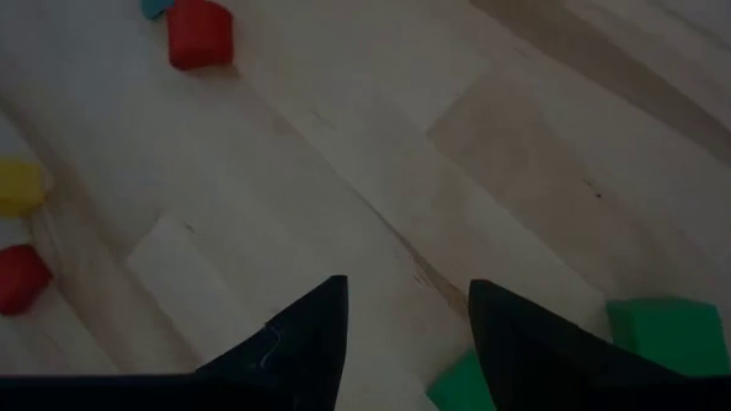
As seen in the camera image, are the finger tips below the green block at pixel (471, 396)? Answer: No.
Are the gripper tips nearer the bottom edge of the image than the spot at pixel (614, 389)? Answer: No.
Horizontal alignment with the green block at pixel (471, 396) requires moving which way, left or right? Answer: That's right.
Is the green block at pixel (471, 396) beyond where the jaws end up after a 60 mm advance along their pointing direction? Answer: no
